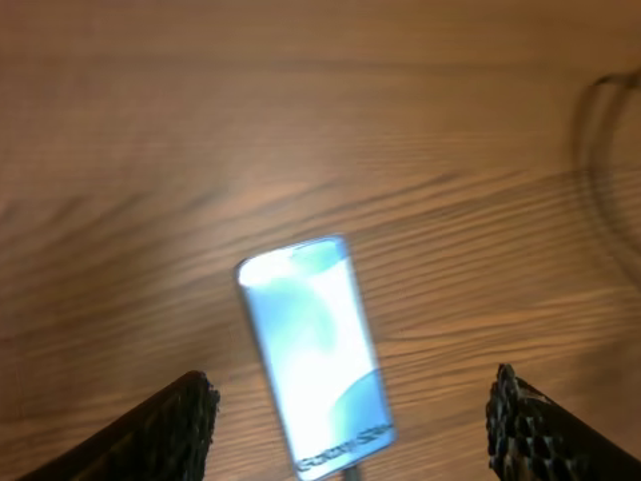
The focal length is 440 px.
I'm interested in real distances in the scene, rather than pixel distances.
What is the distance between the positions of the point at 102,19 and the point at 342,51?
160 mm

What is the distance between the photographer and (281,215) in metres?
0.31

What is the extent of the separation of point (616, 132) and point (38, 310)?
503 millimetres

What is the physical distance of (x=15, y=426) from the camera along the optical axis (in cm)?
25.7

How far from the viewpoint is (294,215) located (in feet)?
1.02

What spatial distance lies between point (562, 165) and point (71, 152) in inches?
15.40

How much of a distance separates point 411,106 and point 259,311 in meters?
0.20

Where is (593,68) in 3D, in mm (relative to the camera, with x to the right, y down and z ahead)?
(269, -169, 403)

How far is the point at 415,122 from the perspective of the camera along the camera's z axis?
1.123ft

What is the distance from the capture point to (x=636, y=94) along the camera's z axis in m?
0.42

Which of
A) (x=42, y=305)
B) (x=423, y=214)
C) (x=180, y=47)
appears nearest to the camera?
(x=42, y=305)

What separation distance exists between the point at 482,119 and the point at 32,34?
0.32 meters

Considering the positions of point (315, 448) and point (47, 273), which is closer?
point (47, 273)

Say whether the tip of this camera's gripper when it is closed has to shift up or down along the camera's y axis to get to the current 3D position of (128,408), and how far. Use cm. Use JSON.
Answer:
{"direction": "down", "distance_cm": 6.8}

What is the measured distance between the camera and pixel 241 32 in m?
0.31

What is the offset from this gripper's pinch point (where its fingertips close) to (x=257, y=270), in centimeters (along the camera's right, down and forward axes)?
(-4.9, -1.4, 19.7)

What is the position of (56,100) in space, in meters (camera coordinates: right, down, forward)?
(-0.158, -0.084, 0.273)

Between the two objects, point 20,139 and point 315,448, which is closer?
point 20,139

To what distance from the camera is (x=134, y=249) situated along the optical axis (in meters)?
0.28

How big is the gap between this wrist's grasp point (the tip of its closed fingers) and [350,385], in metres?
0.22

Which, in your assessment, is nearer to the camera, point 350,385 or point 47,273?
point 47,273

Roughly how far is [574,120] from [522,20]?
0.344ft

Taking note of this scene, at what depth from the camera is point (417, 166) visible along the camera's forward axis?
0.34 meters

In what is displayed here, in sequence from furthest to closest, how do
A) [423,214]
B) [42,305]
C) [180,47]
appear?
[423,214] > [180,47] > [42,305]

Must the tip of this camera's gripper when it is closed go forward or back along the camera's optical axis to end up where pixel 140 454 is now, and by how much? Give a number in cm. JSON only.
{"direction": "back", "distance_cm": 2.6}

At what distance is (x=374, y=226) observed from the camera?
0.33m

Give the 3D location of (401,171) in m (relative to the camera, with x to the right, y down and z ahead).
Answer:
(0.064, -0.054, 0.336)
